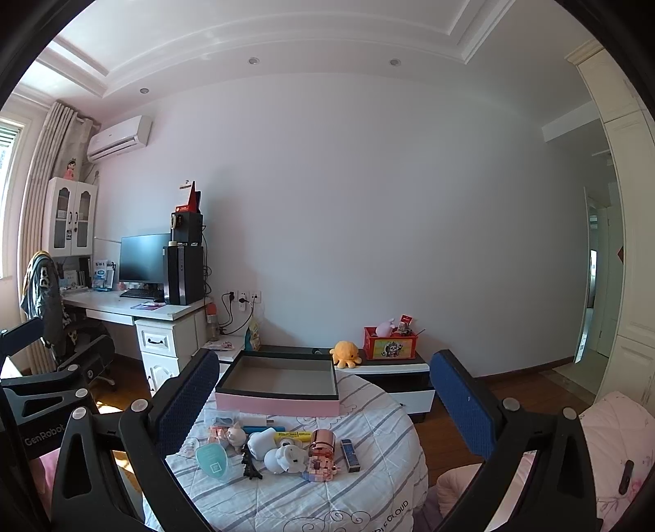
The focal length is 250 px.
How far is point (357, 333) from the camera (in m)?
1.741
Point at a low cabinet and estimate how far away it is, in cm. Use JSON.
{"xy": [393, 368], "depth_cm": 140.6}
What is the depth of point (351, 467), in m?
0.331
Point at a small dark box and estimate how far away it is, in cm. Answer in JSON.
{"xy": [350, 449], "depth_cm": 37.9}
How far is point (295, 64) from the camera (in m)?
1.500
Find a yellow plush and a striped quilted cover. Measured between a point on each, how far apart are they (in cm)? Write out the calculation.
Yellow plush: pixel (346, 352), depth ≈ 144.9 cm
Striped quilted cover: pixel (369, 491), depth ≈ 28.4 cm
Gap in the image plane ≈ 12.0 cm
Depth gap = 144.9 - 28.4 = 116.5 cm
Total distance = √(gap in the image plane² + depth gap²) = √(12.0² + 116.5²) = 117.1 cm
